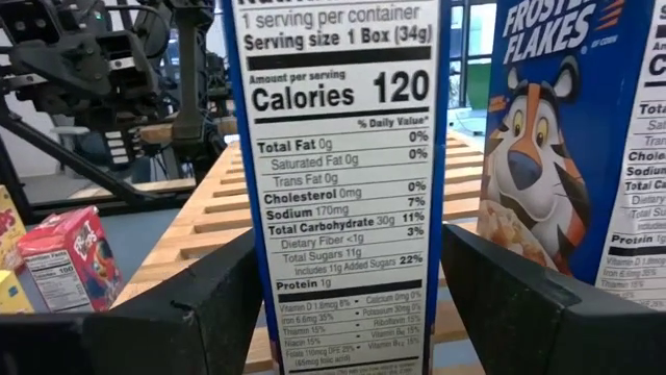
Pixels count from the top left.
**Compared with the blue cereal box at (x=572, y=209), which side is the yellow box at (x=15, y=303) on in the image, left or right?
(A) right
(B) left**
B

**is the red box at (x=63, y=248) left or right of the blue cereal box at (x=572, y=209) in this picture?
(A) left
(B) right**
A

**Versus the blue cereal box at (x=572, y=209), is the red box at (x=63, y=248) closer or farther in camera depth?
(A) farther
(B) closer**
A

